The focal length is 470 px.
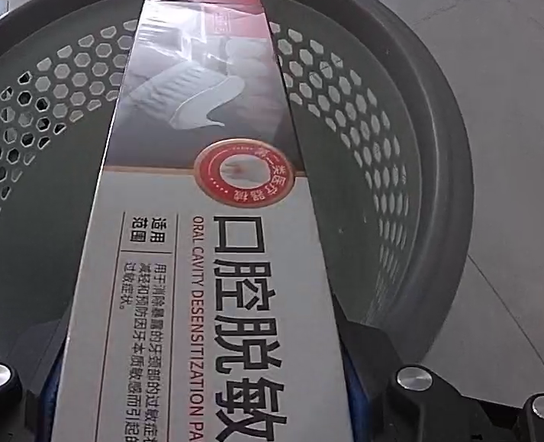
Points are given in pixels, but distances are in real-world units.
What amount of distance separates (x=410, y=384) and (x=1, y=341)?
0.766 feet

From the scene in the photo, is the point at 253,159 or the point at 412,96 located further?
the point at 412,96

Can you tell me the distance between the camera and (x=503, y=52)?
1.156 meters

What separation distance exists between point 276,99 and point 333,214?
0.538ft

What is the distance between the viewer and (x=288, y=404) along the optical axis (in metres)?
0.078

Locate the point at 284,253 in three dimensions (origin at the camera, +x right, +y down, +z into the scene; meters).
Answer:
(0.003, 0.007, 0.098)

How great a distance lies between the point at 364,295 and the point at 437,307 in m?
0.108

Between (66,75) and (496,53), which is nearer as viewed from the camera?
(66,75)

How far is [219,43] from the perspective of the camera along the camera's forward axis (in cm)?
14.1

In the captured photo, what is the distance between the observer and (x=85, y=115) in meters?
0.285

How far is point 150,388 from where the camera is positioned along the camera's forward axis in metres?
0.077

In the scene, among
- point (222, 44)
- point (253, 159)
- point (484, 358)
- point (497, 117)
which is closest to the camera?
point (253, 159)

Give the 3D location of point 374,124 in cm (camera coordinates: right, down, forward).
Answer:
(5.0, -4.5, 21.8)

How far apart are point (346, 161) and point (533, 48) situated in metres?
1.247

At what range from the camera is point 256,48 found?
142mm

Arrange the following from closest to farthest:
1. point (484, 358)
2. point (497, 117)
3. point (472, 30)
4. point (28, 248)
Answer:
point (28, 248), point (484, 358), point (497, 117), point (472, 30)

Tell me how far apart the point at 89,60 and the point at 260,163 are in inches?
7.95

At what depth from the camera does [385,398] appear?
7.8 cm

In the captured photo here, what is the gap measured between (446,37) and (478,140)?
36.0 cm

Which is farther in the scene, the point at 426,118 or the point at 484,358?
the point at 484,358

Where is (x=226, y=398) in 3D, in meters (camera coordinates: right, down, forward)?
(-0.007, 0.031, 0.078)

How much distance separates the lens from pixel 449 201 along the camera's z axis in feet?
0.454

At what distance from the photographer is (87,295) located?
0.280 feet
